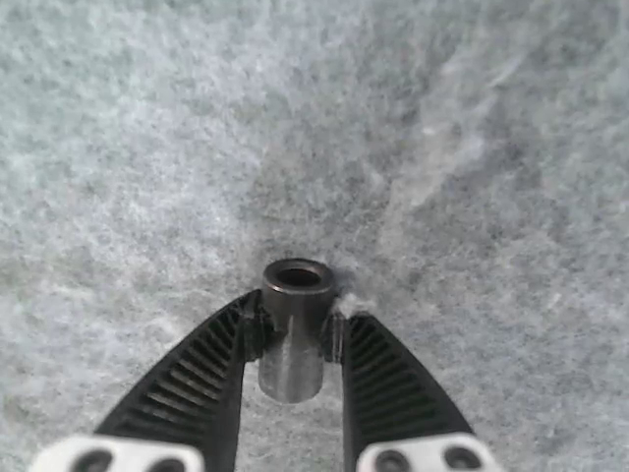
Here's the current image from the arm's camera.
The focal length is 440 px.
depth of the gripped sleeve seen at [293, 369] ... 11.5 centimetres.
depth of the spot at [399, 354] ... 9.9 centimetres.
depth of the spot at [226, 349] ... 10.1 centimetres.
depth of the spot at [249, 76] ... 10.0 centimetres.
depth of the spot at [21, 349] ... 13.2 centimetres.
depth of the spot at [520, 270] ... 11.6 centimetres.
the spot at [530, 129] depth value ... 10.2 centimetres.
